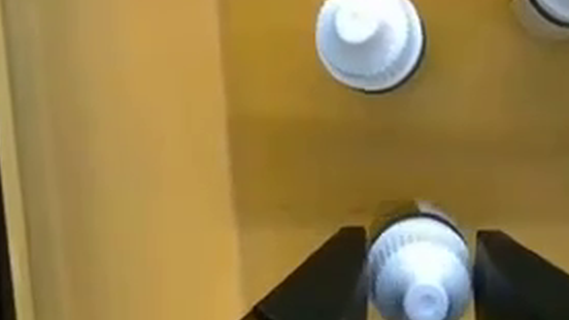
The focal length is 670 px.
Question: Relative to the camera, is the spot at pixel column 122, row 85 nearer than the spot at pixel column 567, row 133?
Answer: nope

Question: i need the depth for the spot at pixel column 473, row 160
Answer: Maybe 13.9 cm.

Question: Report the point-to-point distance between the spot at pixel column 473, row 160 and the spot at pixel column 567, row 133.
Answer: ~2.1 cm

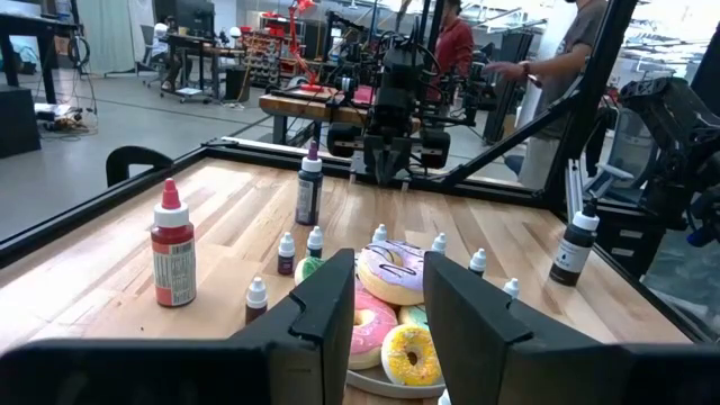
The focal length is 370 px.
Question: Relative to the camera, is the spot at pixel column 460, row 347 nearer than the spot at pixel column 161, row 87?
Answer: yep

Question: i need the depth for the spot at pixel column 452, row 219
Answer: Maybe 64.0 cm.

Question: Report the point-to-point distance between the spot at pixel column 500, row 230 and the spot at pixel column 403, row 287.
Answer: ~36.5 cm

